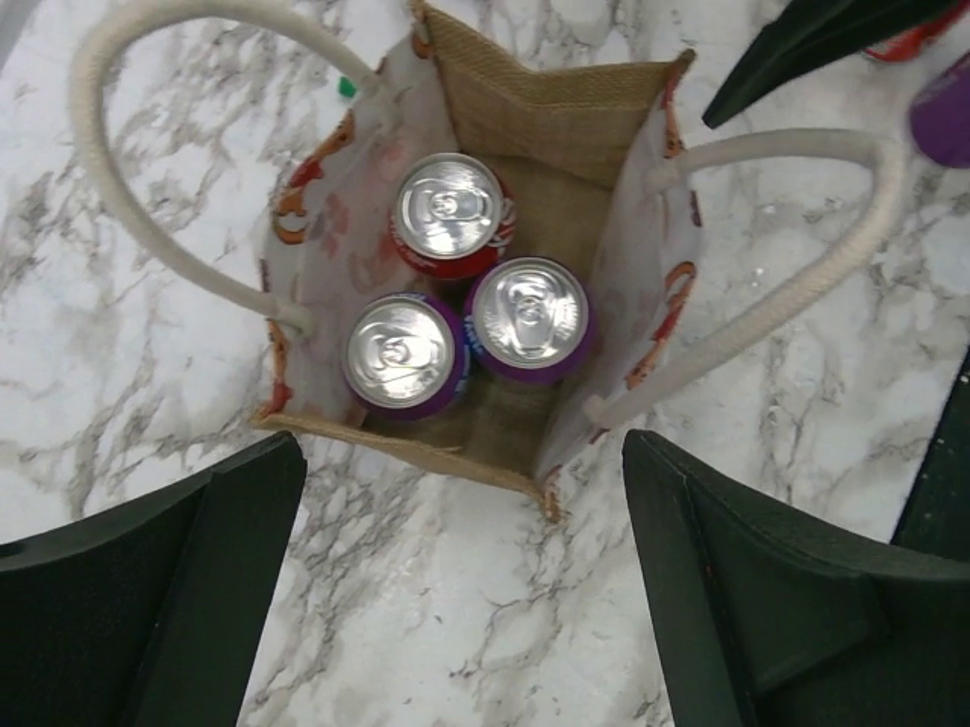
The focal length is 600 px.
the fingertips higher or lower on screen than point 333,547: Higher
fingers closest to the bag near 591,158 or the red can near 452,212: The red can
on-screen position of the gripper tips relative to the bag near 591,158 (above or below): Below
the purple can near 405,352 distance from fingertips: 142 mm
